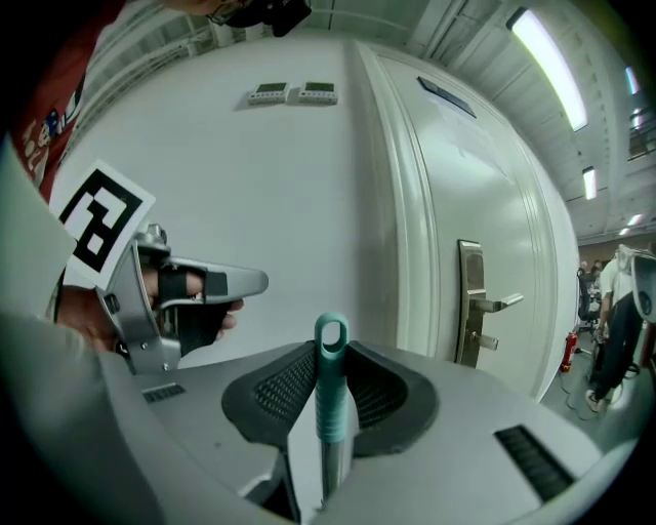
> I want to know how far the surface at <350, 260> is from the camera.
~23.1 centimetres
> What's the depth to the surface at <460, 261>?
~26.3 centimetres
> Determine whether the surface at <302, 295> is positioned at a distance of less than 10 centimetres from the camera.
No
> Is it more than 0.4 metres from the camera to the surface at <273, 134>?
No
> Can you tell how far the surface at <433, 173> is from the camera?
~27.4 centimetres
